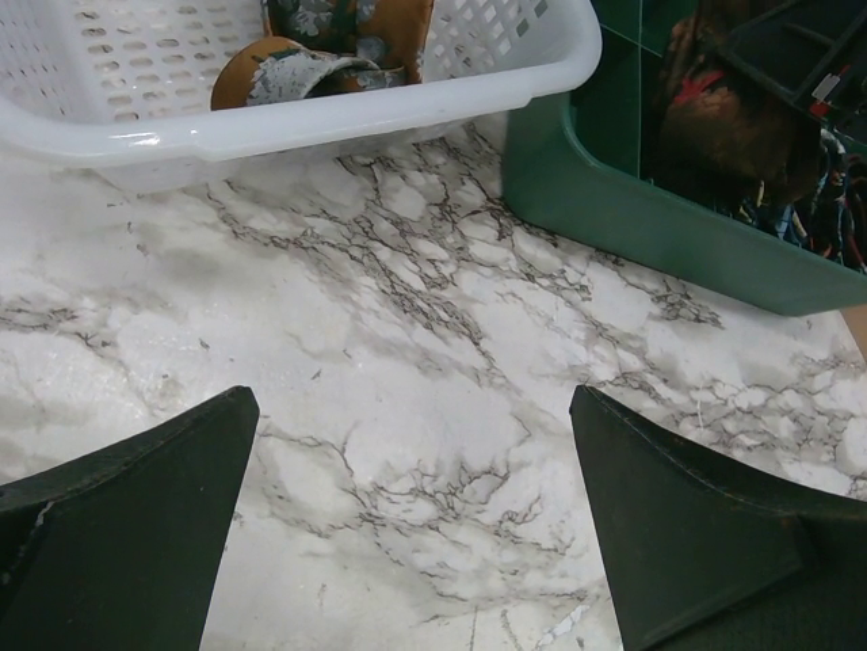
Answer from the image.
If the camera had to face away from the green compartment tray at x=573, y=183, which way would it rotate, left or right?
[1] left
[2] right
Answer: [1] left
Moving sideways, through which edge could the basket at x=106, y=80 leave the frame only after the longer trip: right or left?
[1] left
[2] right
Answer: [2] right
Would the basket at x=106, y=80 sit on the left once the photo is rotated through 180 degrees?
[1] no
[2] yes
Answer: [1] no
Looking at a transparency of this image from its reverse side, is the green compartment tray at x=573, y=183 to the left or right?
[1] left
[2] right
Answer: [1] left
